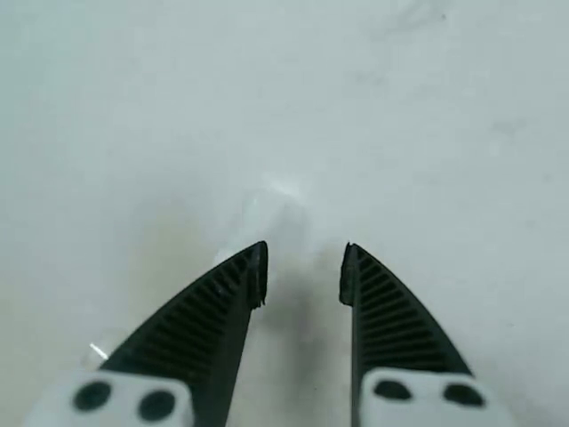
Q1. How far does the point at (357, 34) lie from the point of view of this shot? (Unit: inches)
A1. about 5.7 in

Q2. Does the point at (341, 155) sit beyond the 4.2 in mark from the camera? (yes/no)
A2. yes

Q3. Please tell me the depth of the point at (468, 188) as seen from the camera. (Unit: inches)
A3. about 5.5 in

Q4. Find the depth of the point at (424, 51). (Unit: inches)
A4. about 5.5 in

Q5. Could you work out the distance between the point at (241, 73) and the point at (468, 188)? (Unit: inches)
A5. about 3.7 in

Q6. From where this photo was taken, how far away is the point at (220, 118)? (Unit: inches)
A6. about 6.2 in

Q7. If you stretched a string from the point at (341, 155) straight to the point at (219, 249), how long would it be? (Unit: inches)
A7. about 2.4 in

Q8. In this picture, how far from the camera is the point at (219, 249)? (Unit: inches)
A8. about 6.4 in

